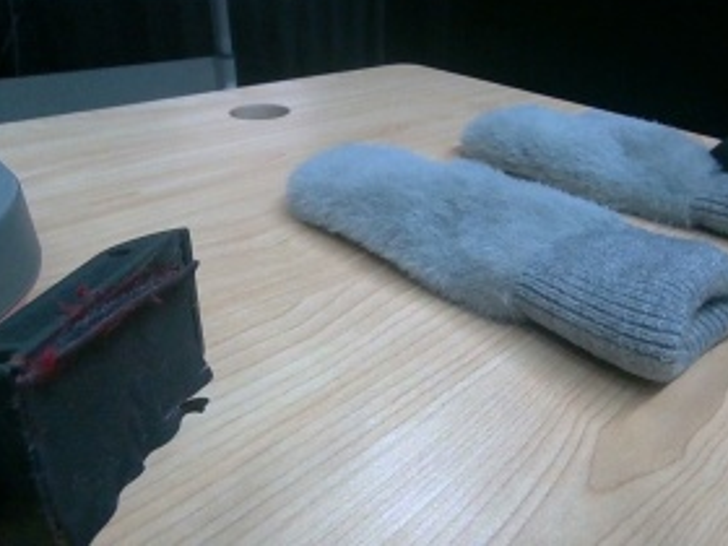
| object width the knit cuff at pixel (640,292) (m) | 0.072 |
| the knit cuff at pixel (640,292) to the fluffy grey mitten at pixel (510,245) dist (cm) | 5.8 |
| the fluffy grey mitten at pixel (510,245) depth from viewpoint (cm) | 23.0 |
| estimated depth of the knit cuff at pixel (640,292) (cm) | 18.7 |
